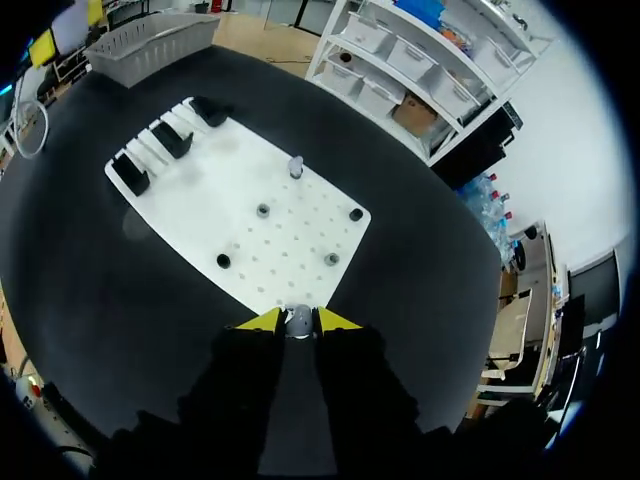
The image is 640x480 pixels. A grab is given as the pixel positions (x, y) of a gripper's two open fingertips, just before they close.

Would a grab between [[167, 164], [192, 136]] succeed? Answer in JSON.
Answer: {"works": true}

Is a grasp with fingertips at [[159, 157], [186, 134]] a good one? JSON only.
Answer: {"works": true}

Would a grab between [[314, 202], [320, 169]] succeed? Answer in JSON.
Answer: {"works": false, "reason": "misses"}

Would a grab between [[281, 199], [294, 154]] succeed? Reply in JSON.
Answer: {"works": true}

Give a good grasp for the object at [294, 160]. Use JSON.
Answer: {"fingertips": [[274, 169], [306, 182]]}

